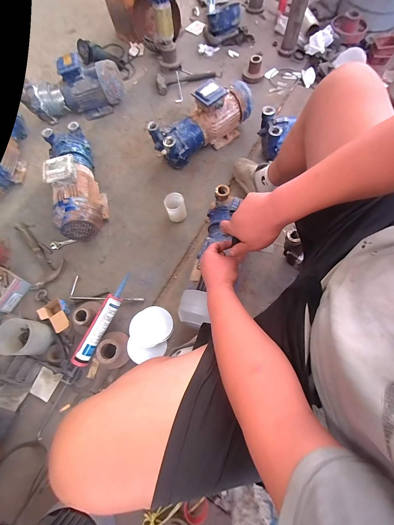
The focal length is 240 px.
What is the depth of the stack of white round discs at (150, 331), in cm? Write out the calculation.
Edges: (150, 306), (150, 359)
Actual span ≈ 18.1 cm
Span in pixels = 359 - 306 = 53 px
Depth = focal length · actual span / span in pixels = 240 · 18.1 / 53 = 82.0 cm
